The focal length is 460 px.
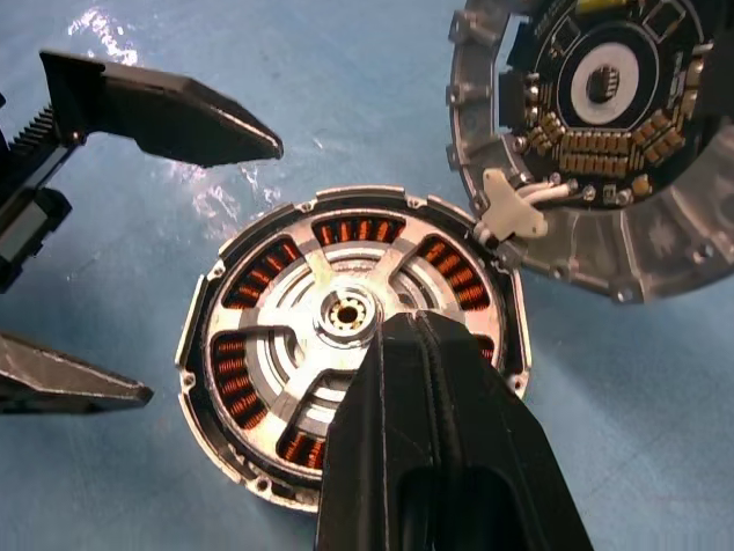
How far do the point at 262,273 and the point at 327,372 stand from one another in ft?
0.12

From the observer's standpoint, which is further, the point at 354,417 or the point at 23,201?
the point at 23,201

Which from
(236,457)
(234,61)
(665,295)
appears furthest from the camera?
(234,61)

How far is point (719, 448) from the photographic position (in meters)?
0.14

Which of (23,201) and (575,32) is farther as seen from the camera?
(23,201)

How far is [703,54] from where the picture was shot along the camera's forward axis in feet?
0.27

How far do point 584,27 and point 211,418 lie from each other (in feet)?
0.44

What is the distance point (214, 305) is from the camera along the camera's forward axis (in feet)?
0.44

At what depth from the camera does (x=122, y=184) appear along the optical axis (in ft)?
0.71

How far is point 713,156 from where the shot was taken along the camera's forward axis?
82 millimetres

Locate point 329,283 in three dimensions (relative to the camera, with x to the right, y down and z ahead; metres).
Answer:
(-0.011, 0.002, 0.138)

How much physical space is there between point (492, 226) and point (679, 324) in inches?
3.13

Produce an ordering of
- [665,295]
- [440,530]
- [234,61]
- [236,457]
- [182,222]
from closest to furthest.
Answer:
1. [440,530]
2. [665,295]
3. [236,457]
4. [182,222]
5. [234,61]

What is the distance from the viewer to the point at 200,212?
8.01 inches

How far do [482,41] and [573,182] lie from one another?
0.04m

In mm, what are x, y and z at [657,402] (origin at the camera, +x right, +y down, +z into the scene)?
(90, 39, 142)

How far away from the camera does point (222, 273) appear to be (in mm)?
139

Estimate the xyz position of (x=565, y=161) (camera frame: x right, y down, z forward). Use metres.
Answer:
(0.048, -0.028, 0.112)

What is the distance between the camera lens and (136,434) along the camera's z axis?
15.2cm

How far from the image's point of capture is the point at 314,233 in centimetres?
14.6

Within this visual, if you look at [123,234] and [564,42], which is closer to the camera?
[564,42]

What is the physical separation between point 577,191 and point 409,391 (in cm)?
7.2

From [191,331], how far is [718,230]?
0.13m
